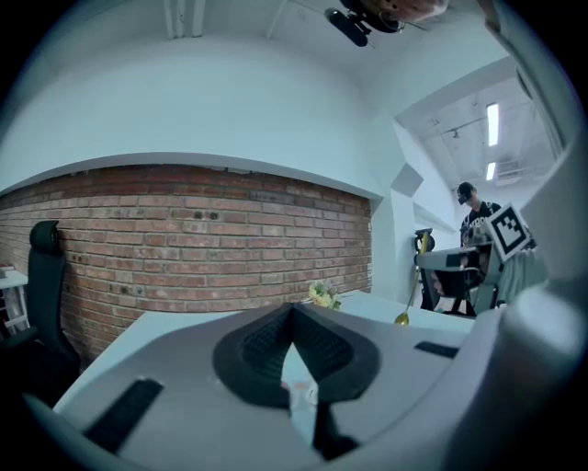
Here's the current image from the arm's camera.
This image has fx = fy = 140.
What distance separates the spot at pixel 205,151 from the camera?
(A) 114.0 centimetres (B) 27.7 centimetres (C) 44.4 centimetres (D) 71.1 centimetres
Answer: C
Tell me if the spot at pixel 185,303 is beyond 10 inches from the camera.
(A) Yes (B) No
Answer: A
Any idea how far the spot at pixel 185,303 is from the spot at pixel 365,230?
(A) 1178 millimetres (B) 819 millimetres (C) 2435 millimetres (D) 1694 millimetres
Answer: A
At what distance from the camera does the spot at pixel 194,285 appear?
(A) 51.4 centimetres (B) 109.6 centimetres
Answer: A
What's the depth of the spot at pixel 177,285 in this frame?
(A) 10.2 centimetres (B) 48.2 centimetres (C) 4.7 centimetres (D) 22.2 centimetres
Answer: B
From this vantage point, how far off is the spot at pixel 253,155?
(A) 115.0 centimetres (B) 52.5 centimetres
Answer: B
